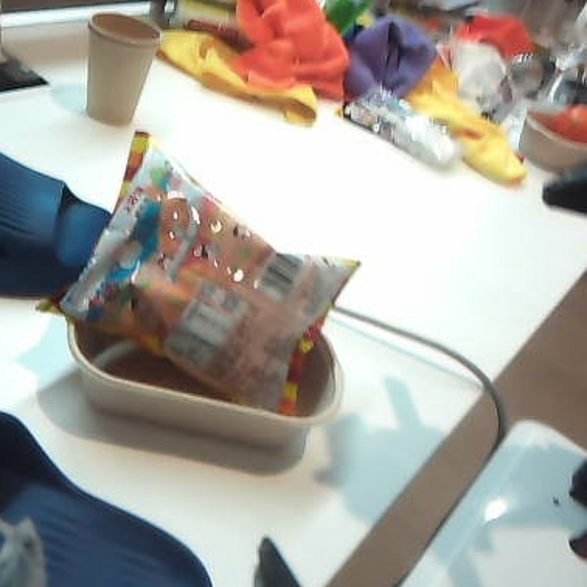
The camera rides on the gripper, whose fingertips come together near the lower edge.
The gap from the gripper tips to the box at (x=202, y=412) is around 13.8 inches.
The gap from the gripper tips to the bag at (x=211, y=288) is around 14.0 inches.
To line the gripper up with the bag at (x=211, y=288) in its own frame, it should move 0.2 inches to the right and 5.6 inches down.
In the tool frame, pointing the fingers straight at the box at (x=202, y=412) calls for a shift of 0.1 inches to the left and 8.2 inches down.
